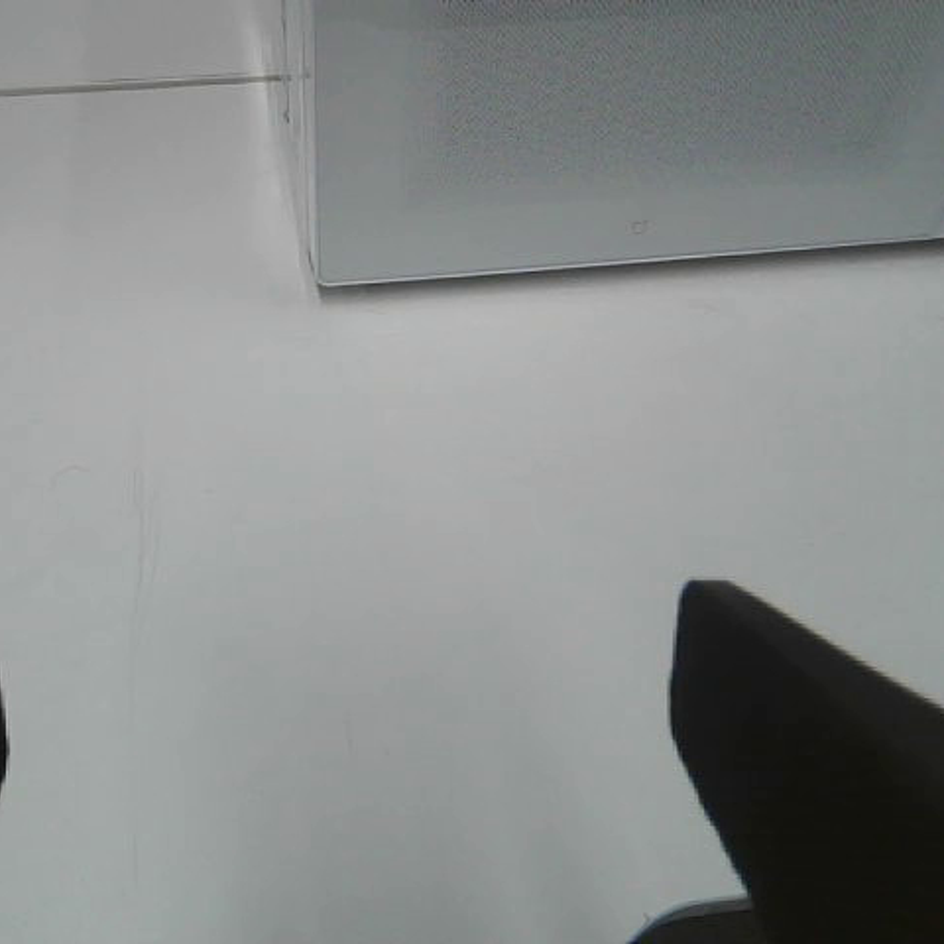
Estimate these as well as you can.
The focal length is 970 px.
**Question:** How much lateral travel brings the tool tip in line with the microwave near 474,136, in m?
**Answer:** 0.072 m to the right

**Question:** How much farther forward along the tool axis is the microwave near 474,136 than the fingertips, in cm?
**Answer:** 38.9 cm

